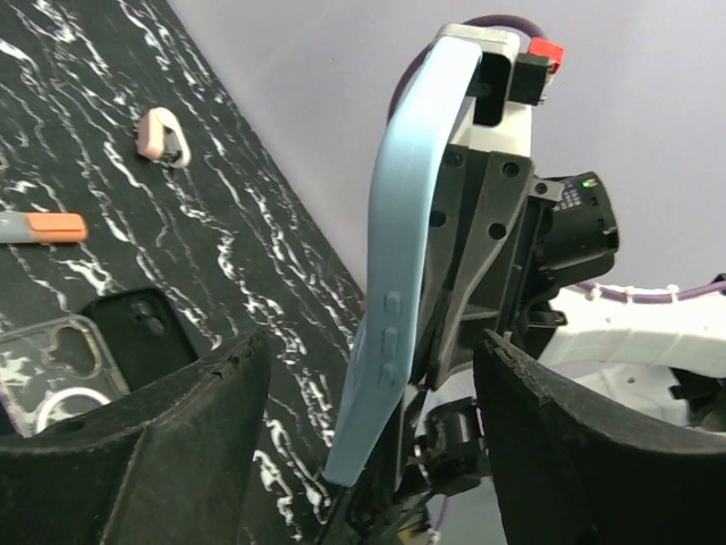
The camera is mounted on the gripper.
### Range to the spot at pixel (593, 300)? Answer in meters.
0.383 meters, roughly.

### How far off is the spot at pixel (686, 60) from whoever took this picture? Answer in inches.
Looks like 23.1 inches.

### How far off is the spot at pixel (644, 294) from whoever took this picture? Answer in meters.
0.398 meters or so.

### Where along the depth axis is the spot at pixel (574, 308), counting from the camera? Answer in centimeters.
Close to 37.4 centimeters.

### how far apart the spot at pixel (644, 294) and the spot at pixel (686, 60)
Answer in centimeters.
~37.5 centimeters

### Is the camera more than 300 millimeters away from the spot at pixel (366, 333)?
no

